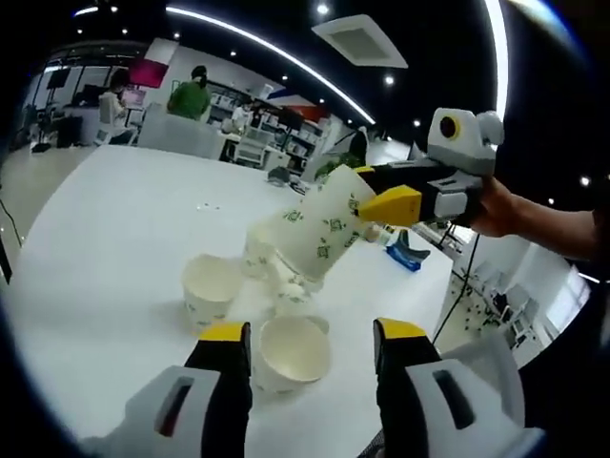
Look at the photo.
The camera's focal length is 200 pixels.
(1) Identify the one closer to the camera: the spot at (190, 368) or the spot at (311, 144). Format: JSON
Solution: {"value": "spot at (190, 368)"}
(2) If you measured from the camera, would the spot at (317, 139) or the spot at (371, 107) be closer? Format: JSON
Solution: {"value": "spot at (371, 107)"}
(3) What's the depth of the spot at (242, 87) in this frame? Report lengths in cm. Format: JSON
Solution: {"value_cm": 400}
